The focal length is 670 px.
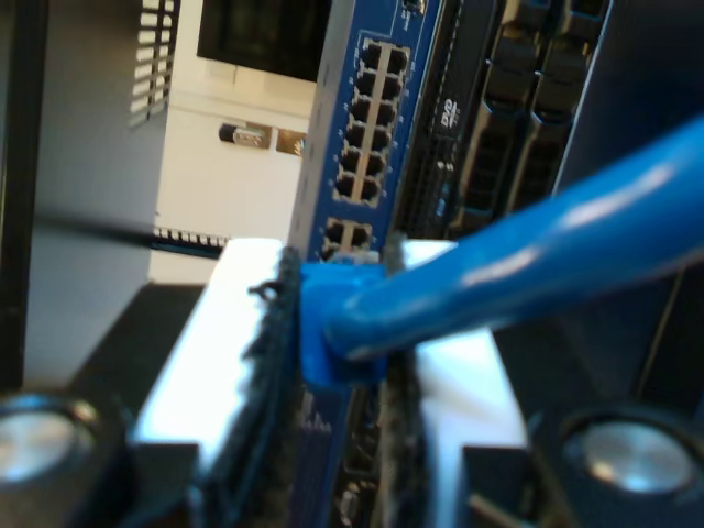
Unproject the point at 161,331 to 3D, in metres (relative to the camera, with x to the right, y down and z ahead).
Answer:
(-0.024, 0.008, 0.081)

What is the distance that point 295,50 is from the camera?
9.184 feet

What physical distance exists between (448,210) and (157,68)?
1.296 ft

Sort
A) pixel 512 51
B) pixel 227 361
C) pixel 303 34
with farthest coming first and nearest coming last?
pixel 303 34
pixel 512 51
pixel 227 361

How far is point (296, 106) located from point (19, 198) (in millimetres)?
2762

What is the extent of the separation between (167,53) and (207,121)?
95.81 inches

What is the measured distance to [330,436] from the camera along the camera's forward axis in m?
0.414

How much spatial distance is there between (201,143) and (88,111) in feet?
8.754

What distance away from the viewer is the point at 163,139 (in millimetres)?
737

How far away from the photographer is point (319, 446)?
0.419m

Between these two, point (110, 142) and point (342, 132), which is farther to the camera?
point (110, 142)

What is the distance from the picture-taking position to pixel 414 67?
0.362m

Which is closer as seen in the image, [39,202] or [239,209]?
[39,202]

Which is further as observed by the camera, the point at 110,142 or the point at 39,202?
the point at 110,142

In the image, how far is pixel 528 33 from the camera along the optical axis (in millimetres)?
352

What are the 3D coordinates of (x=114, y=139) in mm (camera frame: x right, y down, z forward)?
(-191, -96, 527)

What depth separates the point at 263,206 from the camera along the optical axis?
3.040 m

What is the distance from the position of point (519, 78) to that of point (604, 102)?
0.050 metres

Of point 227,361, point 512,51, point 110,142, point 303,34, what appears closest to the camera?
point 227,361

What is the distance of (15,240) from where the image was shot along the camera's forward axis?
0.361 m

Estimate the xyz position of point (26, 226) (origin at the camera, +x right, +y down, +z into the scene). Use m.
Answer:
(-0.178, -0.019, 0.362)

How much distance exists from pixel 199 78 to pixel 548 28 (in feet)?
9.219

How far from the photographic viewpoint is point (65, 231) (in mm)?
431
